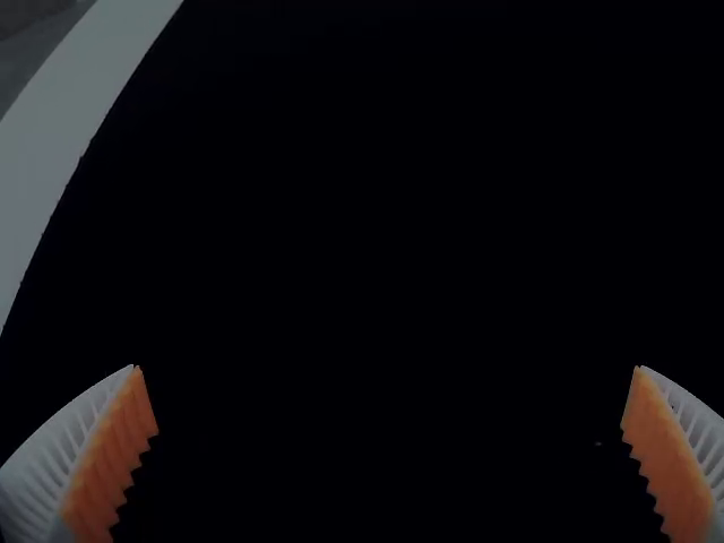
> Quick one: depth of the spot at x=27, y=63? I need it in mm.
2483 millimetres
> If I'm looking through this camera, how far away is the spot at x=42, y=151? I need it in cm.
45.0 centimetres
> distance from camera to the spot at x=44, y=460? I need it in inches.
3.5 inches
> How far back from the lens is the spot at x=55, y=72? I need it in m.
0.563 metres
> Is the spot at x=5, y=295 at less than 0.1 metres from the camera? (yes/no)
No
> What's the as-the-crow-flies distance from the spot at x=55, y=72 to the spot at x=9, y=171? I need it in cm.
18.7 centimetres
